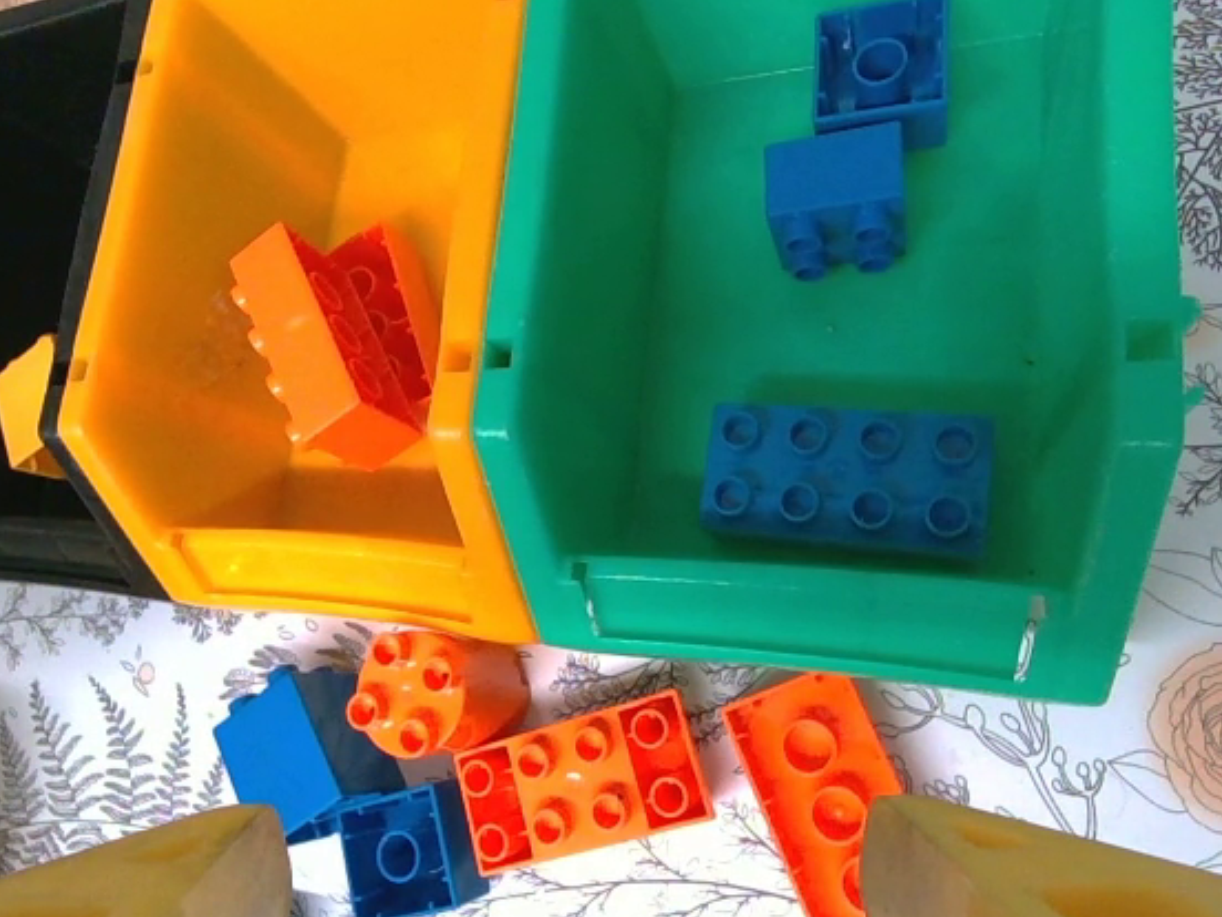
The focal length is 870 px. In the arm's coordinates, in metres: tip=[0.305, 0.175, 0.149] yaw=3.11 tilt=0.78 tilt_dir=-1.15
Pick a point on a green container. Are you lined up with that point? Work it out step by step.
Green container: at (1032, 311)
Going straight down, the gripper lands at: (780, 777)
Gap right in the image ≈ 0.069 m
Gap up in the image ≈ 0.108 m
Image right, in the arm's axes = (cos(yaw), sin(yaw)) = (cos(3.11), sin(3.11)) = (-1.000, 0.032)
Image up, in the arm's axes = (-sin(yaw), cos(yaw)) = (-0.032, -1.000)
Move = gap right × image right + gap up × image up = 0.069 × (-1.000, 0.032) + 0.108 × (-0.032, -1.000) = (-0.072, -0.106) m
Target = tip + move = (0.305, 0.175) + (-0.072, -0.106) = (0.233, 0.069) m
Distance to move = √((-0.072)² + (-0.106)²) = 0.128 m
Lined up (within 0.02 m)? 0.128 ≥ 0.02, so no
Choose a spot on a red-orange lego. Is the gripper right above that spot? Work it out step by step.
Red-orange lego: at (614, 776)
Going straight down, the gripper lands at: (780, 777)
Gap right in the image ≈ -0.039 m
Gap up in the image ≈ 0.001 m
Image right, in the arm's axes = (cos(yaw), sin(yaw)) = (cos(3.11), sin(3.11)) = (-1.000, 0.032)
Image up, in the arm's axes = (-sin(yaw), cos(yaw)) = (-0.032, -1.000)
Move = gap right × image right + gap up × image up = -0.039 × (-1.000, 0.032) + 0.001 × (-0.032, -1.000) = (0.039, -0.002) m
Target = tip + move = (0.305, 0.175) + (0.039, -0.002) = (0.344, 0.173) m
Distance to move = √(0.039² + (-0.002)²) = 0.039 m
Lined up (within 0.02 m)? 0.039 ≥ 0.02, so no
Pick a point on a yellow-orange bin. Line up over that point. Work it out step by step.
Yellow-orange bin: at (333, 107)
Going straight down, the gripper lands at: (780, 777)
Gap right in the image ≈ -0.123 m
Gap up in the image ≈ 0.210 m
Image right, in the arm's axes = (cos(yaw), sin(yaw)) = (cos(3.11), sin(3.11)) = (-1.000, 0.032)
Image up, in the arm's axes = (-sin(yaw), cos(yaw)) = (-0.032, -1.000)
Move = gap right × image right + gap up × image up = -0.123 × (-1.000, 0.032) + 0.210 × (-0.032, -1.000) = (0.116, -0.214) m
Target = tip + move = (0.305, 0.175) + (0.116, -0.214) = (0.421, -0.039) m
Distance to move = √(0.116² + (-0.214)²) = 0.243 m
Lined up before moving (within 0.02 m)? 0.243 ≥ 0.02, so no
